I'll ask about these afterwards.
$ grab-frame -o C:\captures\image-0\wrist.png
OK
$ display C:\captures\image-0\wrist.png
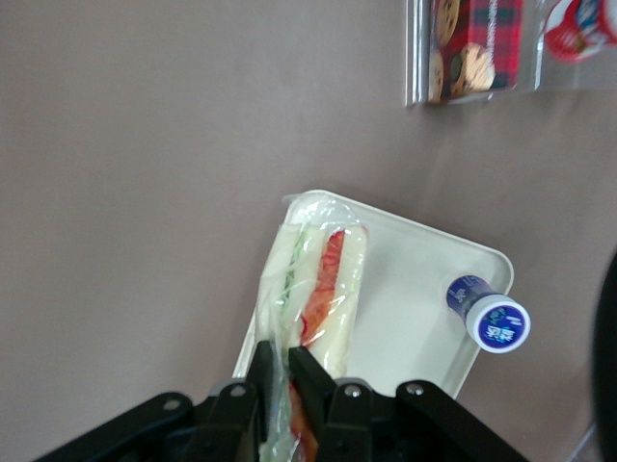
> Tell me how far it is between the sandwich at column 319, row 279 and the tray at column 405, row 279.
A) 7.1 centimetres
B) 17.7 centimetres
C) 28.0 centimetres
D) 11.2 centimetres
C)
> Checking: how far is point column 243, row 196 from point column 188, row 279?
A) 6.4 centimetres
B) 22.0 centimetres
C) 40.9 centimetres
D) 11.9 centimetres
D)
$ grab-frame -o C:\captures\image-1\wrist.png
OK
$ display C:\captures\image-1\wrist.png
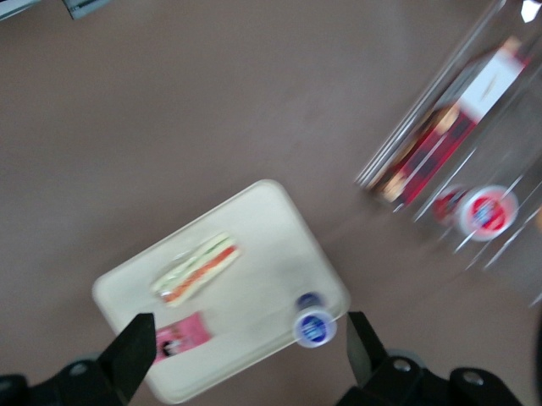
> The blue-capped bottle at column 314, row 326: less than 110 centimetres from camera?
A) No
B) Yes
B)
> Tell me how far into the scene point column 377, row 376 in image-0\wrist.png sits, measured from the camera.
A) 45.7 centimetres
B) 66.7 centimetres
A)
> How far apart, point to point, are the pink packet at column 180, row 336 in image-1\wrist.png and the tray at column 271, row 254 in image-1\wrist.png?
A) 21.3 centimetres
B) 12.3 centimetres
A)
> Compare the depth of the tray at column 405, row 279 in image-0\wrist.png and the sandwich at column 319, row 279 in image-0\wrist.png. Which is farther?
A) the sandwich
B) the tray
B)
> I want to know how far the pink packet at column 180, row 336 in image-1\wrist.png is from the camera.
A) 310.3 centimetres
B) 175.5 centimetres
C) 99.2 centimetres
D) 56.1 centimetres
D)
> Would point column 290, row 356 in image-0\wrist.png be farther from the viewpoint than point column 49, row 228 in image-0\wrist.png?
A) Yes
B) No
B)
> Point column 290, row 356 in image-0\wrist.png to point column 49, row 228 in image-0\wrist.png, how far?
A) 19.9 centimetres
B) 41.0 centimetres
B)
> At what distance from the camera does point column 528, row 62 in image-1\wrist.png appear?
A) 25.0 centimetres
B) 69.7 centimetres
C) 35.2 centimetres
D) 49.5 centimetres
D)
